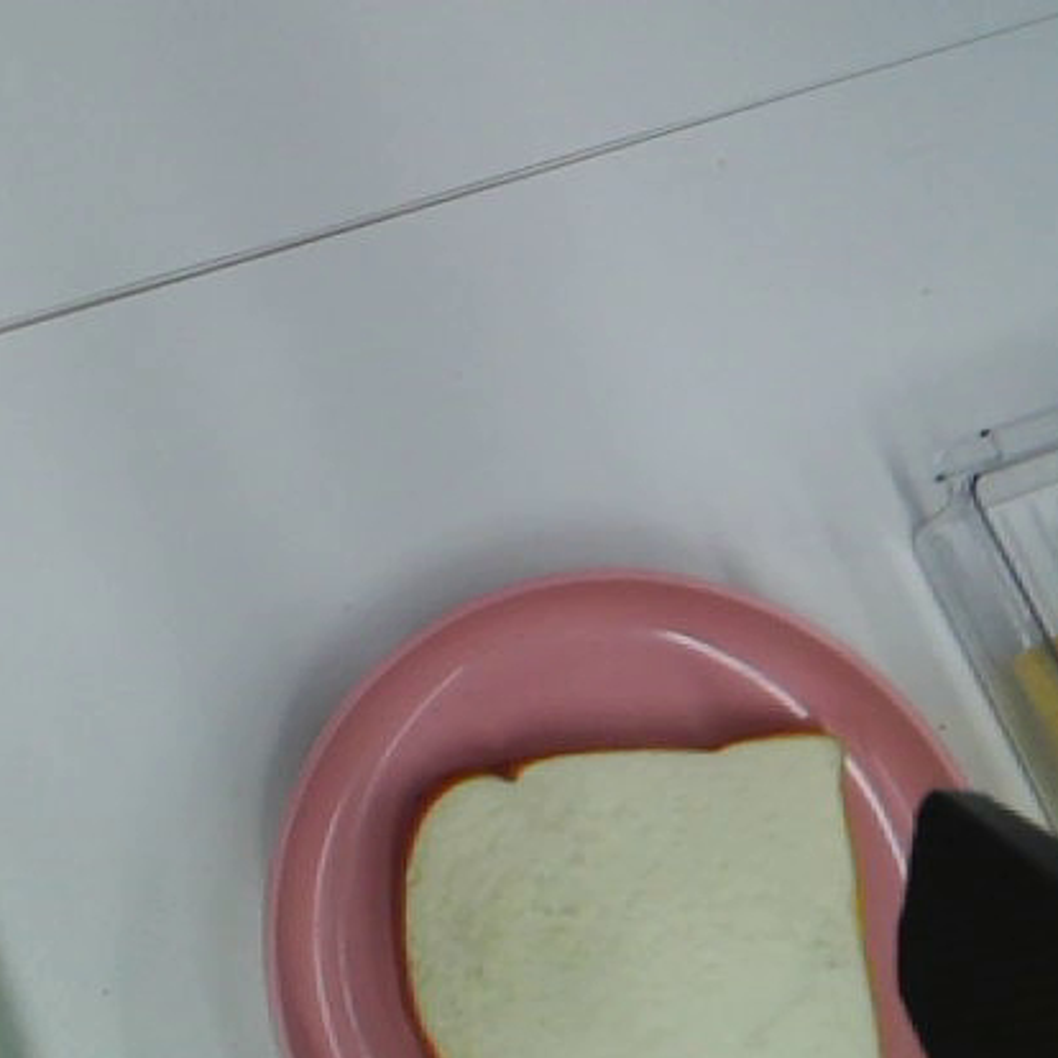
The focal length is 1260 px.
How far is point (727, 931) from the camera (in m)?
0.35
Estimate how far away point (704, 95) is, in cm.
45.1
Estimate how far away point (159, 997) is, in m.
0.36
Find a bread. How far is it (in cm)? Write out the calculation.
Pixel: (632, 931)
Opposite edges: (408, 967), (856, 929)
Size in the image = sqrt((856 - 408)^2 + (967 - 929)^2) = 450 px
True size: about 12.5 cm
Distance from the camera = focal length * true size / size in the image = 1260 * 12.5 / 450 = 35.0 cm
